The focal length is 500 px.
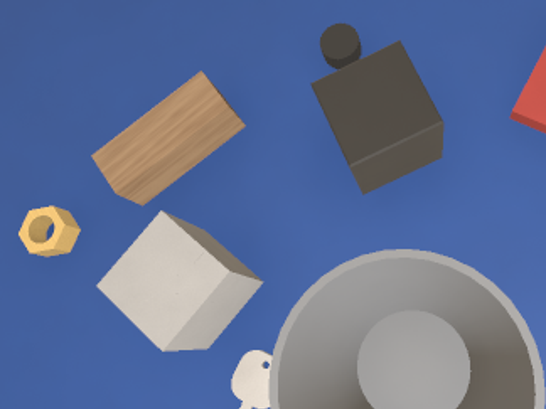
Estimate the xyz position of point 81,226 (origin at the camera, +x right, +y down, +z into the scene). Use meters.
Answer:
(-0.111, 0.014, 0.324)

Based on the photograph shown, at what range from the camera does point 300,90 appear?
303mm

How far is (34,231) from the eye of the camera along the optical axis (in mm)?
322

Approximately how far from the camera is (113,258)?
1.024 feet

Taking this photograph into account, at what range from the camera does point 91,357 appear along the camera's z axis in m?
0.30

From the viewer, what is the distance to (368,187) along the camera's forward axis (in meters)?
0.27

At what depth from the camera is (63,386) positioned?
0.30 metres

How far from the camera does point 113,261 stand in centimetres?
31.2

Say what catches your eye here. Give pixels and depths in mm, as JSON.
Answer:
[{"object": "cup", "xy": [405, 391], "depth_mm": 237}, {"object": "cube", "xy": [381, 116], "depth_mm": 231}, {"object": "block", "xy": [179, 285], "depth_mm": 242}, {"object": "key", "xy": [250, 391], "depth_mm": 263}]

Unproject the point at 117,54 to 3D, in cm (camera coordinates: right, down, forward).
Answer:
(-9.5, -9.5, 34.9)

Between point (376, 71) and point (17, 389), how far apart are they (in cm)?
26.7

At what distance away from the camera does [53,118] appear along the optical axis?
1.152 ft
